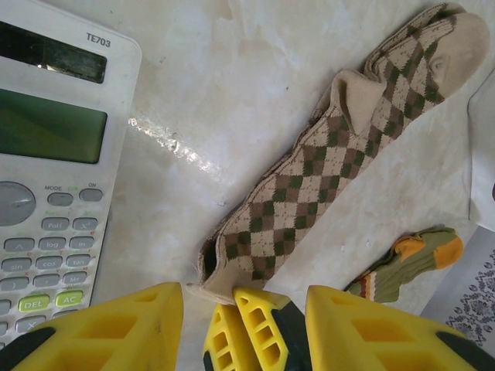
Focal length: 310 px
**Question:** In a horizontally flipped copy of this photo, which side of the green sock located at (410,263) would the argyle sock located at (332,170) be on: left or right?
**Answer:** Right

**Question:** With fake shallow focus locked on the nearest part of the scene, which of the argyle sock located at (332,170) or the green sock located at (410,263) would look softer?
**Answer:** The green sock

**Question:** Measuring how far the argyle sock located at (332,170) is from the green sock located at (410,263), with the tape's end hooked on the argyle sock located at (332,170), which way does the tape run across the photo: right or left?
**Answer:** Right

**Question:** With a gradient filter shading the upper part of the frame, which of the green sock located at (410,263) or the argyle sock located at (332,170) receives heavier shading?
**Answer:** The argyle sock

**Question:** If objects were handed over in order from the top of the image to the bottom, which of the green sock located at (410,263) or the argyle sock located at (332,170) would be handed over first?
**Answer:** The argyle sock

